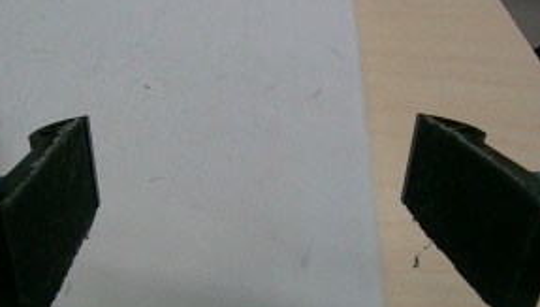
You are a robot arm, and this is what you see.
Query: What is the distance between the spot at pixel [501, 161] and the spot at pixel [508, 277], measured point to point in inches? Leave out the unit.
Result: 0.9
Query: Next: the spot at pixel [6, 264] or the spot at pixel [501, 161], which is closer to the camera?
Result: spot at pixel [6, 264]
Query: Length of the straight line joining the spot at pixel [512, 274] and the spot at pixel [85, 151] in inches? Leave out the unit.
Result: 3.6
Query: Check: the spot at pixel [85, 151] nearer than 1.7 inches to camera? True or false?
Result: False.
